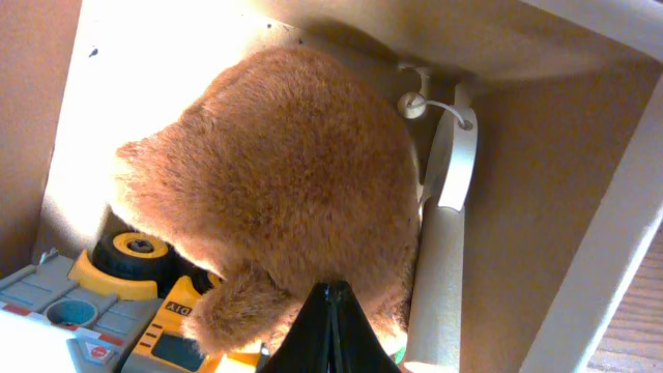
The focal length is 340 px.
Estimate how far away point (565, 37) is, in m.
0.076
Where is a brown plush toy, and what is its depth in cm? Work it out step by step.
Position in the image: (270, 182)
Edge pixels: (111, 200), (416, 199)
Size in the image = sqrt((416 - 111)^2 + (200 - 199)^2) = 305 px
Physical size: about 8.1 cm
Distance = focal length * physical size / size in the image = 340 * 8.1 / 305 = 9.0 cm
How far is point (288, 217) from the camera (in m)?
0.085
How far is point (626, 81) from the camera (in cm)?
7.6
